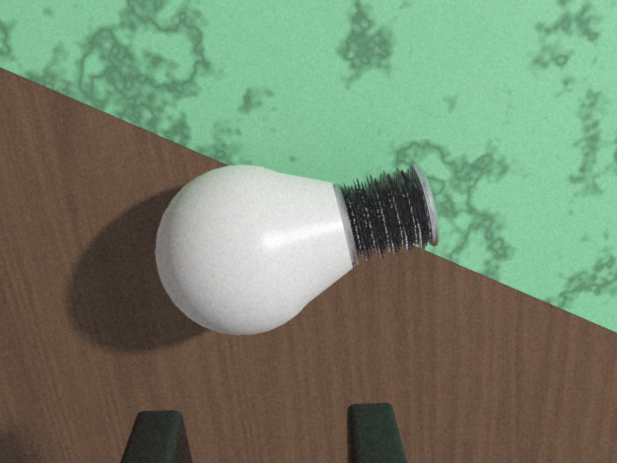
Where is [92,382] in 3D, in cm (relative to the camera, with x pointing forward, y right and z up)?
(24.0, -7.9, -5.5)

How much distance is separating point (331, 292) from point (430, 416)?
0.07m

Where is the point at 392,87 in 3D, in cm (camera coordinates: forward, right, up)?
(20.5, 2.6, 4.5)

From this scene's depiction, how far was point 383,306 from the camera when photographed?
234 millimetres

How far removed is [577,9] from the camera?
0.652 ft

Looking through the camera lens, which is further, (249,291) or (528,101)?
(528,101)

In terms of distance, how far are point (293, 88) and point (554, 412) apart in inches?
6.36

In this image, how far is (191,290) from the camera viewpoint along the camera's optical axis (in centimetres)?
17.6

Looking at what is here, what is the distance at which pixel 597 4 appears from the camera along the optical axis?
0.20 meters

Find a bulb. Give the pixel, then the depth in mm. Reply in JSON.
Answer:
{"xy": [280, 240], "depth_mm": 174}

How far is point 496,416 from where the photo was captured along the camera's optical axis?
255mm

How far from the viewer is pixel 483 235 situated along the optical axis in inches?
8.88

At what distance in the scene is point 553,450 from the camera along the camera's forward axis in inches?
10.37

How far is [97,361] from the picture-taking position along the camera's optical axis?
237mm

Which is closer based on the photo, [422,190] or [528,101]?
[422,190]

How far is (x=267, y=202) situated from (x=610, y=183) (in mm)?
121

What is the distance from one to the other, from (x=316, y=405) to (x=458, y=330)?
0.198 ft

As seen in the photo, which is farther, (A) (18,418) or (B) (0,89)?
(A) (18,418)
